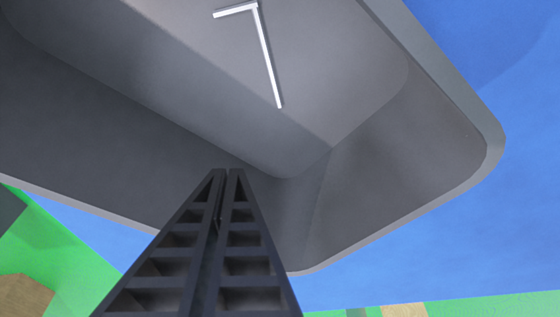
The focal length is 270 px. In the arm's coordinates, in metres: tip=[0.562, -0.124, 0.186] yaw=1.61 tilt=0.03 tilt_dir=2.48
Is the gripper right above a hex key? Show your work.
Hex key: at (261, 37)
Where the gripper would land: (248, 61)
Gap right in the image ≈ 0.008 m
Gap up in the image ≈ 0.015 m
Image right, in the arm's axes = (cos(yaw), sin(yaw)) = (cos(1.61), sin(1.61)) = (-0.039, 0.999)
Image up, in the arm's axes = (-sin(yaw), cos(yaw)) = (-0.999, -0.039)
Move = gap right · image right + gap up · image up = 0.008 · (-0.039, 0.999) + 0.015 · (-0.999, -0.039) = (-0.015, 0.007) m
Target = tip + move = (0.562, -0.124) + (-0.015, 0.007) = (0.547, -0.117) m
Length of the move = √((-0.015)² + 0.007²) = 0.017 m
Lined up (within 0.02 m)? 0.017 < 0.02, so yes
